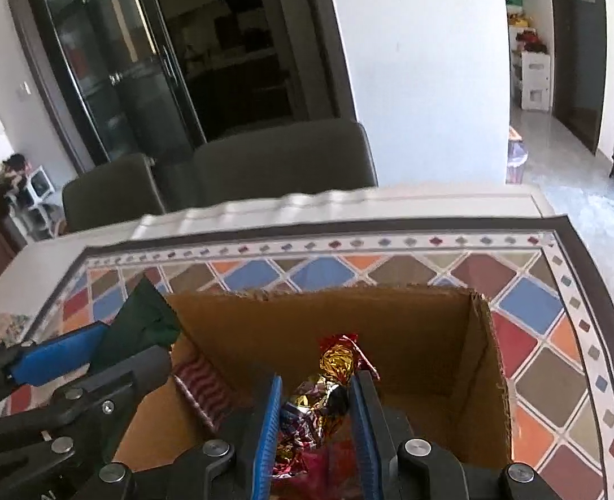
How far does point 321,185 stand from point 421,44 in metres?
0.799

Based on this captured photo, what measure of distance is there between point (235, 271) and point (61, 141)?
177.7cm

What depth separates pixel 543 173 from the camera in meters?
1.838

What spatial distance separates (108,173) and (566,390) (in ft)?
3.422

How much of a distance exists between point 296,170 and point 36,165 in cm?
198.2

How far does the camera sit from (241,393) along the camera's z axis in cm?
32.2

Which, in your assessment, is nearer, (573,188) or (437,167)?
(437,167)

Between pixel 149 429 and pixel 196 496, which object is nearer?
pixel 196 496

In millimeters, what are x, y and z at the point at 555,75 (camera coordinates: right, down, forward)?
(2232, -1682, 2298)

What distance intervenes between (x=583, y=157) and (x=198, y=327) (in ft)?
9.152

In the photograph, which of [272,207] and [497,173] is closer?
[272,207]

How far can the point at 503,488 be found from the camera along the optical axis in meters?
0.056

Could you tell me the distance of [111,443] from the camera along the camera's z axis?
0.091m

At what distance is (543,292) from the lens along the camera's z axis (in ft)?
1.138

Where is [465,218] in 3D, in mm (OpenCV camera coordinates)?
(236, -51, 484)

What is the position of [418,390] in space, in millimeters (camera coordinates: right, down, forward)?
(98, 121, 277)

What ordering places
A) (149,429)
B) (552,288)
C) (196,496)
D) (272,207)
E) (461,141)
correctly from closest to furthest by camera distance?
(196,496) < (149,429) < (552,288) < (272,207) < (461,141)

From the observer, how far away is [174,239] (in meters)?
0.625

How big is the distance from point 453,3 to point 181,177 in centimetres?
150.5

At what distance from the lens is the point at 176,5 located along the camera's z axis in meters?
2.748

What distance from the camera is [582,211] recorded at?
4.876 ft

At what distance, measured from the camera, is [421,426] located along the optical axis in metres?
0.260

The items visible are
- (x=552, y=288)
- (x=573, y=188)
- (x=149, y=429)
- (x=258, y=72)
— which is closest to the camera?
(x=149, y=429)
